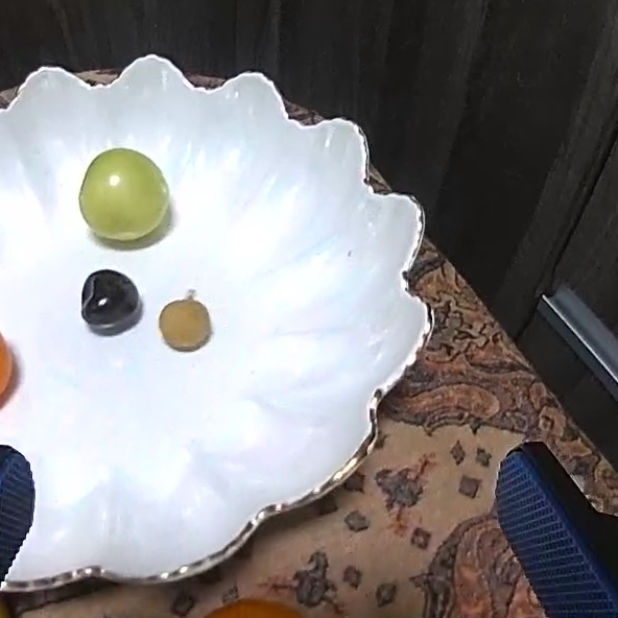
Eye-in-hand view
If you had to point to where the white scalloped bowl located at (159, 457) isn't, would you point right or left of centre?
right

Which way should the green fruit located at (124, 189) slide to get closer to the centre of the photo, left or right?
right

